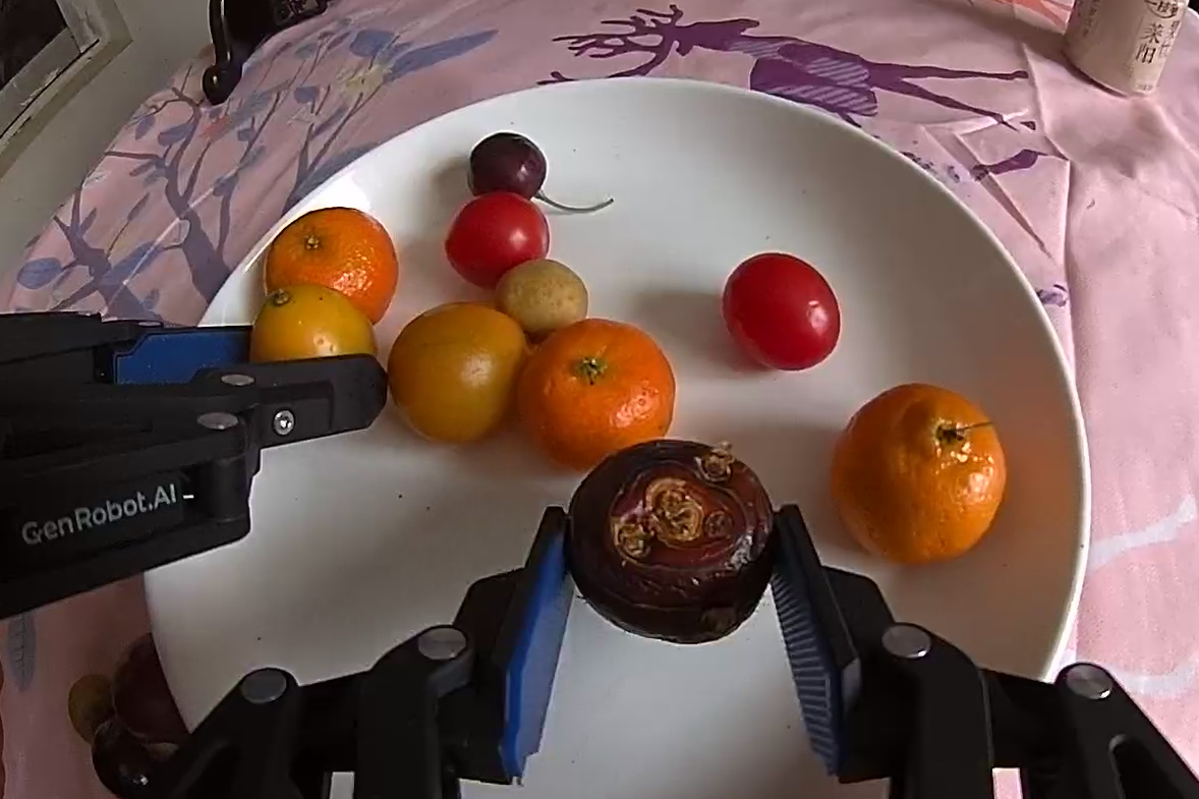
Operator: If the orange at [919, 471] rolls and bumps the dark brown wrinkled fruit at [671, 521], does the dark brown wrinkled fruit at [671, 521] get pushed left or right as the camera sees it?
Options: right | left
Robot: left
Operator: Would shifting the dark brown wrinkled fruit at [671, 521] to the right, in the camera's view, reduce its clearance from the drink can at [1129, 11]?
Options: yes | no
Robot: yes
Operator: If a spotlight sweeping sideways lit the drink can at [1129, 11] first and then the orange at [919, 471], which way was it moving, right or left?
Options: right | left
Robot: left
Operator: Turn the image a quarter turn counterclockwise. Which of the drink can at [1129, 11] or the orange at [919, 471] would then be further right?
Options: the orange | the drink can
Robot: the orange
